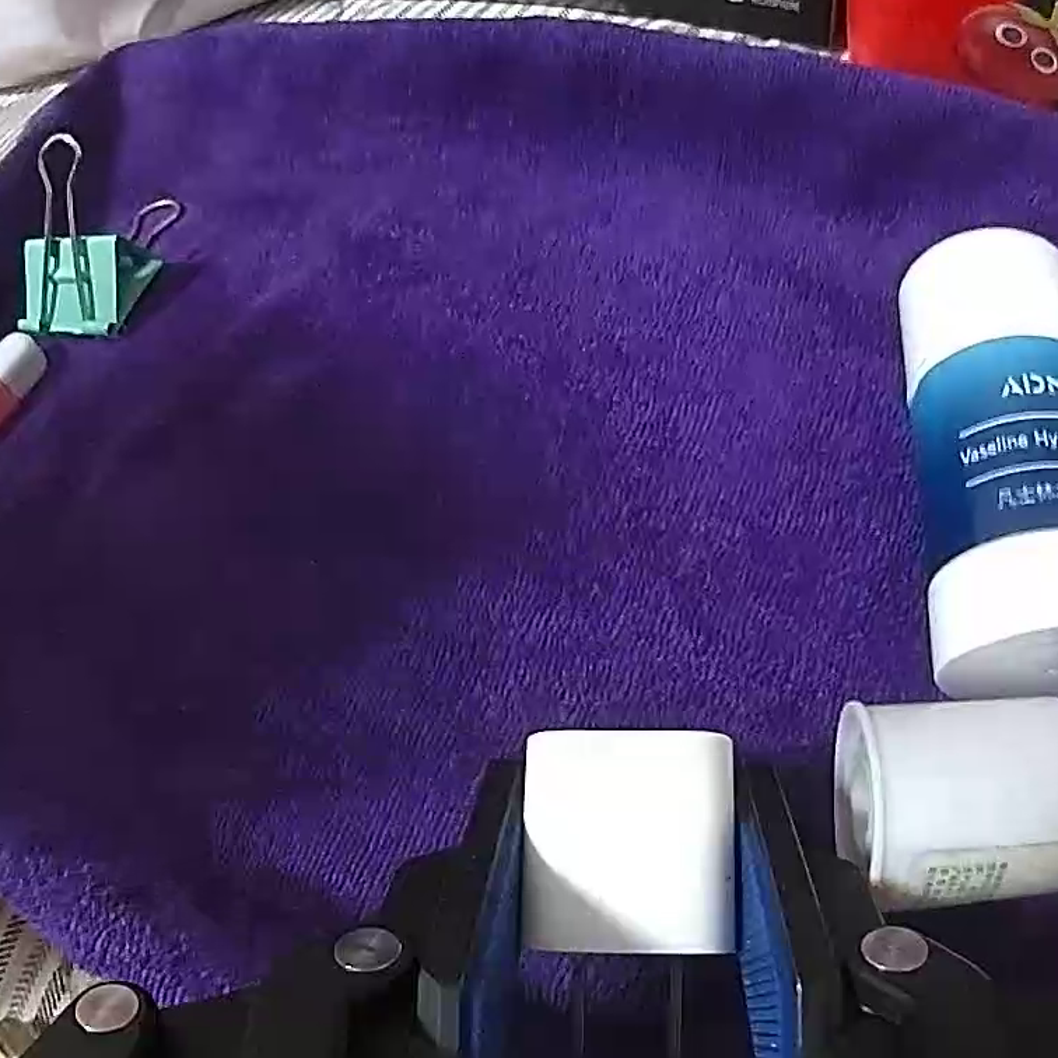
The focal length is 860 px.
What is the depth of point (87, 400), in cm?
17.8
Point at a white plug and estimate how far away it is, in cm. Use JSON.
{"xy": [627, 840], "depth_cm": 10.1}
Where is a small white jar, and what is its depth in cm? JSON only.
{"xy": [963, 798], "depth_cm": 10.0}
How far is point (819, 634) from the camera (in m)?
0.14
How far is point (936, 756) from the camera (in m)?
0.10
